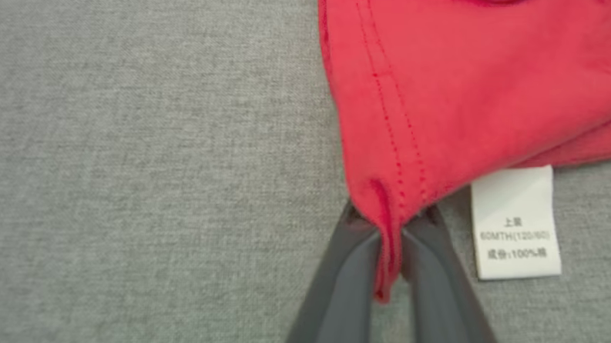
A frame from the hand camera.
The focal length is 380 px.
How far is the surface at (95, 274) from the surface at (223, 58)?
Approx. 8.4 cm
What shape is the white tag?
roughly rectangular
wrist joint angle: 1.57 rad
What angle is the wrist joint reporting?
The wrist joint is reporting an angle of 1.57 rad.
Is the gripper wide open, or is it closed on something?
closed on something
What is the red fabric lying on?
a grey cloth-like surface
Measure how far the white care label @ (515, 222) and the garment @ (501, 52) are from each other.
Approx. 6.3 cm
